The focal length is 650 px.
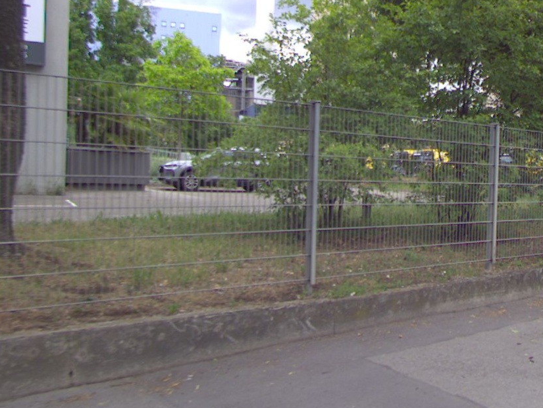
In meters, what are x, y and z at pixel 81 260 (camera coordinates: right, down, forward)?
(-1.57, 0.45, 5.84)

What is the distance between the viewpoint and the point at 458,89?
27.2 ft

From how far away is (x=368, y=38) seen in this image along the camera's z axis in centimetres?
947

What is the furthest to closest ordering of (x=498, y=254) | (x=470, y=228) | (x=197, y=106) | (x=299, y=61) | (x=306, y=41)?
1. (x=197, y=106)
2. (x=299, y=61)
3. (x=470, y=228)
4. (x=306, y=41)
5. (x=498, y=254)

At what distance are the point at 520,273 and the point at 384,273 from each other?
5.65 ft

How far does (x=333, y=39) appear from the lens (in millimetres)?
8728

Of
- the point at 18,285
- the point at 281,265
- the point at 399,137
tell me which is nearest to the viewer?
the point at 18,285

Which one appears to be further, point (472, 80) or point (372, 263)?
point (472, 80)

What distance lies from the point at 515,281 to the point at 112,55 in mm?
57781

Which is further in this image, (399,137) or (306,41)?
(306,41)

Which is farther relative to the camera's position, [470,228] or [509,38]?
[470,228]

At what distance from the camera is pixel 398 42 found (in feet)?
29.6

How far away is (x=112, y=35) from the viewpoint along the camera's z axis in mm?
59804

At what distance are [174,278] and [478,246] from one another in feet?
13.2

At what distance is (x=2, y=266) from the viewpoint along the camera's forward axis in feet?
16.8

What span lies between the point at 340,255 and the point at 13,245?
9.93 feet

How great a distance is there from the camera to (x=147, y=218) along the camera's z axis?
8.67 metres

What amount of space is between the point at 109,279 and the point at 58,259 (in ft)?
2.04

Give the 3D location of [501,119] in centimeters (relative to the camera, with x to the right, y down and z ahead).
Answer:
(310, -109, 845)

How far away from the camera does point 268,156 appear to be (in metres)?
7.87

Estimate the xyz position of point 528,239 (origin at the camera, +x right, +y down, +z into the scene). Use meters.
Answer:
(3.59, 0.49, 8.75)

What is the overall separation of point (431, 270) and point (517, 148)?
2756mm

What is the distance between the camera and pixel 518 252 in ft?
24.9
